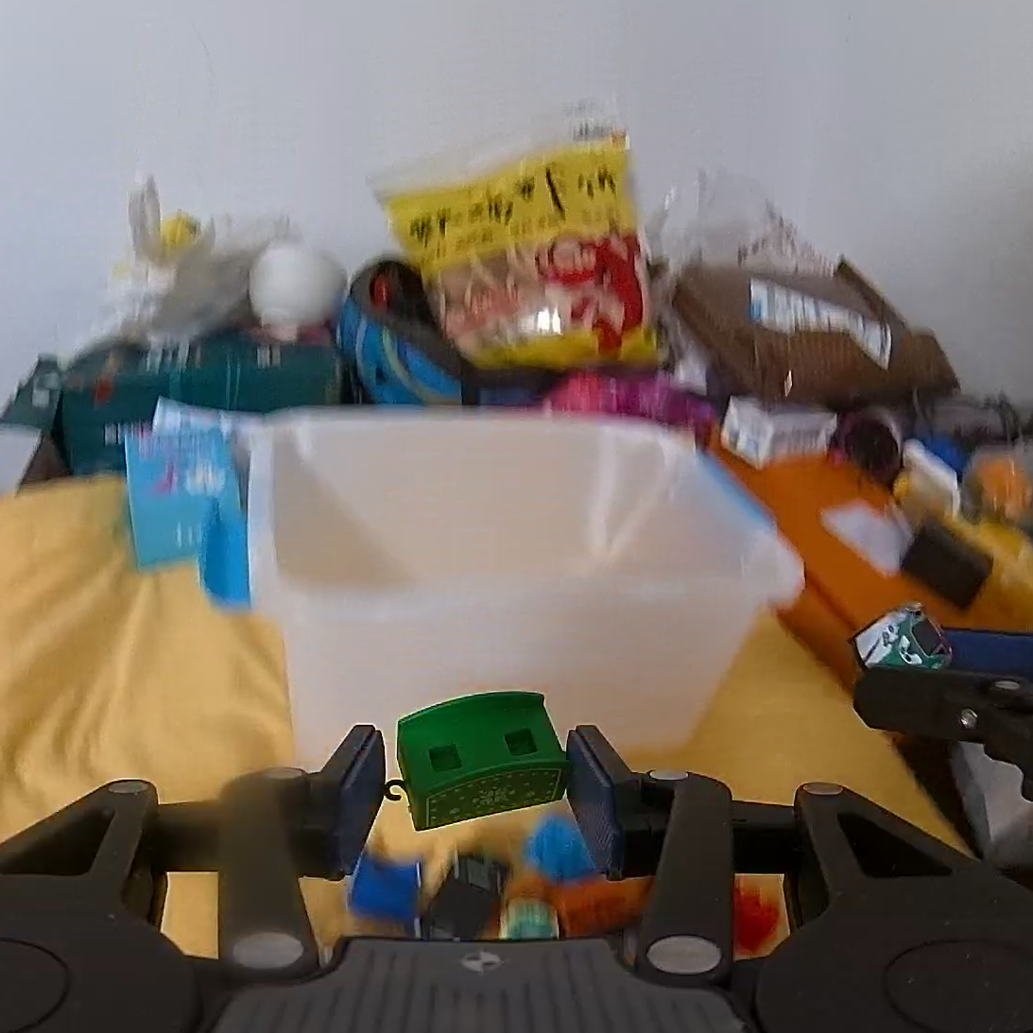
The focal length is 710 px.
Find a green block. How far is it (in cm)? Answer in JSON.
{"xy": [480, 759], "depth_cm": 13.8}
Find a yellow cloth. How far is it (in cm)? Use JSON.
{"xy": [97, 631], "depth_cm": 41.3}
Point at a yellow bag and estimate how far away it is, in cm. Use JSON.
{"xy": [532, 263], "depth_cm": 63.3}
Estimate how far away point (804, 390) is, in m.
0.565
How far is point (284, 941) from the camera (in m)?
0.062
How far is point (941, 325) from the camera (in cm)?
64.4
